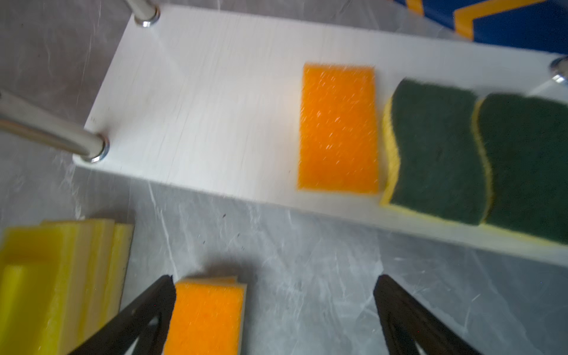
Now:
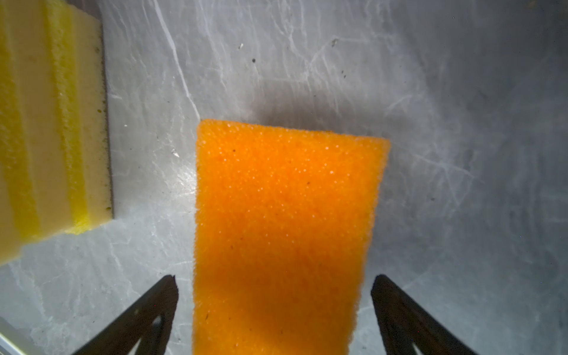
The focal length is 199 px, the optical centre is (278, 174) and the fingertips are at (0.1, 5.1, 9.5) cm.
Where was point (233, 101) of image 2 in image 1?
[193, 261]
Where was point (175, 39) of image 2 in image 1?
[168, 232]
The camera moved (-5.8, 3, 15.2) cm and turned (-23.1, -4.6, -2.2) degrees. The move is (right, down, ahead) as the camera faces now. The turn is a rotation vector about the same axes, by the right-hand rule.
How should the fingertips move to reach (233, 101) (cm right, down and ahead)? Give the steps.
In image 1: (193, 261)
Lens distortion: small, but non-square pixels can throw off triangulation
Depth ≈ 11.4 cm
Right of the camera ≈ -2.5 cm
Down from the camera ≈ -3.9 cm
Offset = (right, down, depth) − fingertips = (-2.5, -3.9, 11.4) − (0.1, 5.1, 9.5) = (-2.6, -9.0, 1.9) cm
Between the fingers? no
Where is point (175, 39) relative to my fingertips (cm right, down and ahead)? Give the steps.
In image 1: (168, 232)
Lens distortion: small, but non-square pixels can throw off triangulation
Depth ≈ 11.3 cm
Right of the camera ≈ -5.9 cm
Down from the camera ≈ -7.1 cm
Offset = (right, down, depth) − fingertips = (-5.9, -7.1, 11.3) − (0.1, 5.1, 9.5) = (-6.0, -12.2, 1.8) cm
Between the fingers? no
